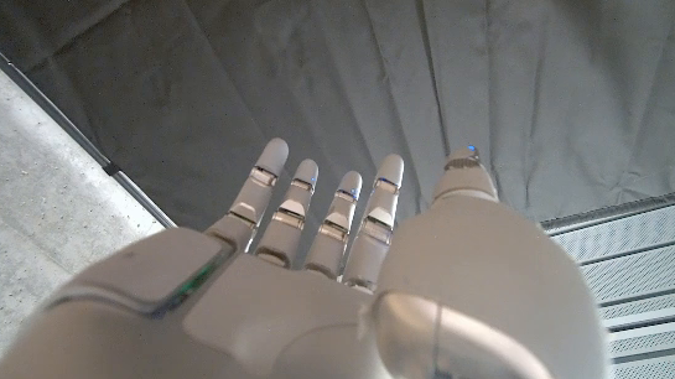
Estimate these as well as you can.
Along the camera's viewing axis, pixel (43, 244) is 51.7 cm out.
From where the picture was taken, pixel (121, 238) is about 66.6 cm away.
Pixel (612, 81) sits 53.4 cm from the camera.
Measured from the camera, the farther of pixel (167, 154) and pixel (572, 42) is pixel (167, 154).
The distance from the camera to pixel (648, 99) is 54.5 cm.
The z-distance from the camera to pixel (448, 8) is 49.6 cm.
